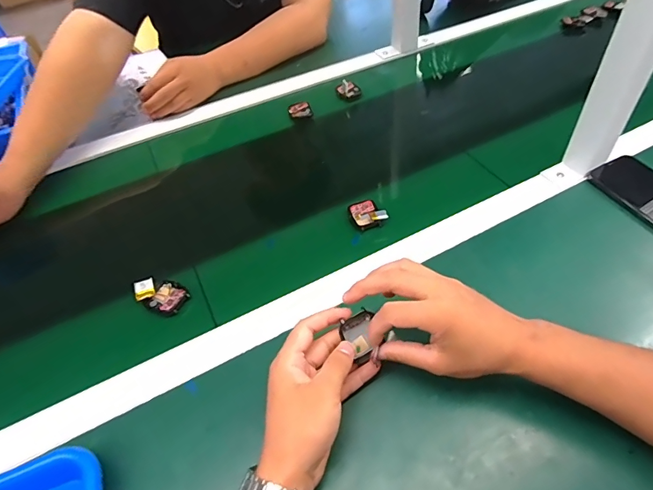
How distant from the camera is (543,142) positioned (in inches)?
24.44

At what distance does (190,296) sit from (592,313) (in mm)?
437

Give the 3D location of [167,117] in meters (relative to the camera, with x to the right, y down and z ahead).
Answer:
(-0.263, -0.212, 0.717)

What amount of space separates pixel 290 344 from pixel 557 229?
1.089ft

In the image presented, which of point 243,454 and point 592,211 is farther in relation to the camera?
point 592,211

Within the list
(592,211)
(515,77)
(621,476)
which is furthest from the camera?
(515,77)

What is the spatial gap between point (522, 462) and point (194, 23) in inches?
35.13

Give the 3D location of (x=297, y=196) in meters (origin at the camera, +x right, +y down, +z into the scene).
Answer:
(-0.072, -0.125, 1.090)

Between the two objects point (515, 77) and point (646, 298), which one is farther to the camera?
point (515, 77)

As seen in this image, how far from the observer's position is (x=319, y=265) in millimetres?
514

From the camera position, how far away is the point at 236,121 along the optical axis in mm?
826

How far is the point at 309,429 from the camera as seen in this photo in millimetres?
305

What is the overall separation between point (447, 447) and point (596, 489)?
0.395 feet

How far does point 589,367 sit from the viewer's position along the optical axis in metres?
0.31

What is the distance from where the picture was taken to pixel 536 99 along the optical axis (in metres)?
0.93

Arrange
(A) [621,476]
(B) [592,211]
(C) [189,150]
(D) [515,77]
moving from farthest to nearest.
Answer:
(D) [515,77]
(C) [189,150]
(B) [592,211]
(A) [621,476]

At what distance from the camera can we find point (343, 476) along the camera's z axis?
34.6cm

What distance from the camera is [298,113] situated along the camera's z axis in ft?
2.21

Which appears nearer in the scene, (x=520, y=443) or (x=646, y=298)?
(x=520, y=443)

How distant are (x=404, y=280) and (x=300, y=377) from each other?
115 millimetres

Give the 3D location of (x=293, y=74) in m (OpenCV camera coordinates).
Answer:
(-0.061, -0.326, 0.804)

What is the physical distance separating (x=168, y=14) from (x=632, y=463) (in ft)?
3.14

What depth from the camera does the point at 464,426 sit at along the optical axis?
1.158ft
